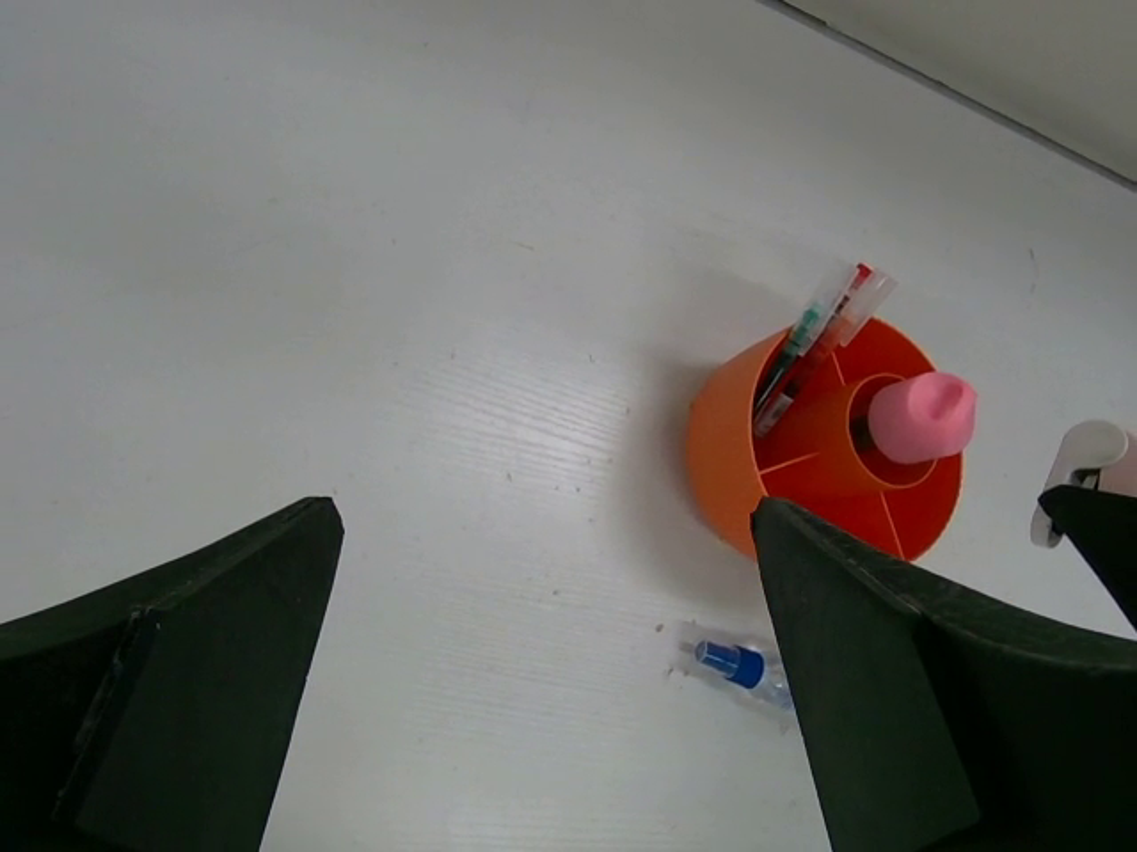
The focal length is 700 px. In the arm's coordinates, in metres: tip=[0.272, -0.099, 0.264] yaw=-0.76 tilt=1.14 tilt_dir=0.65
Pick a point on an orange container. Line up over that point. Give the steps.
Orange container: pixel (898, 506)
Where the gripper would land: (411, 564)
Offset right in the picture ≈ 0.282 m
Offset up in the picture ≈ 0.034 m
Picture right, in the arm's axes = (cos(yaw), sin(yaw)) = (cos(-0.76), sin(-0.76)) = (0.725, -0.689)
Picture up, in the arm's axes = (-sin(yaw), cos(yaw)) = (0.689, 0.725)
Move = offset right × picture right + offset up × picture up = 0.282 × (0.725, -0.689) + 0.034 × (0.689, 0.725) = (0.228, -0.170) m
Target = tip + move = (0.272, -0.099) + (0.228, -0.170) = (0.500, -0.269) m
Distance to move = √(0.228² + (-0.170)²) = 0.284 m
Already lined up (within 0.02 m)? 0.284 ≥ 0.02, so no
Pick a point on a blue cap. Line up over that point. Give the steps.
Blue cap: pixel (739, 664)
Where the gripper would land: (411, 564)
Offset right in the picture ≈ 0.192 m
Offset up in the picture ≈ -0.059 m
Picture right, in the arm's axes = (cos(yaw), sin(yaw)) = (cos(-0.76), sin(-0.76)) = (0.725, -0.689)
Picture up, in the arm's axes = (-sin(yaw), cos(yaw)) = (0.689, 0.725)
Move = offset right × picture right + offset up × picture up = 0.192 × (0.725, -0.689) + (-0.059) × (0.689, 0.725) = (0.099, -0.175) m
Target = tip + move = (0.272, -0.099) + (0.099, -0.175) = (0.371, -0.274) m
Distance to move = √(0.099² + (-0.175)²) = 0.201 m
Already lined up (within 0.02 m)? 0.201 ≥ 0.02, so no
